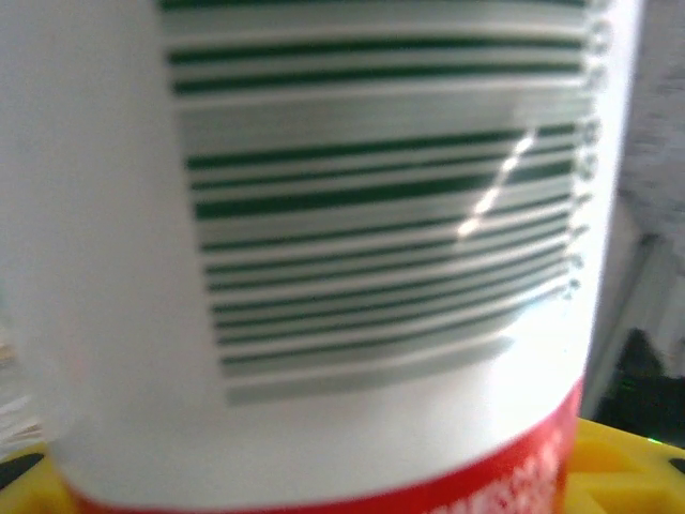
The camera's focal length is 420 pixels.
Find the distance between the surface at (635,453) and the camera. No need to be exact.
approx. 63 millimetres
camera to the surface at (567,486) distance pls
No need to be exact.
approx. 56 millimetres
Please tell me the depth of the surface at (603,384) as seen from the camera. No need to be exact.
approx. 438 millimetres
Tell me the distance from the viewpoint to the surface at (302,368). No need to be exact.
approx. 52 millimetres
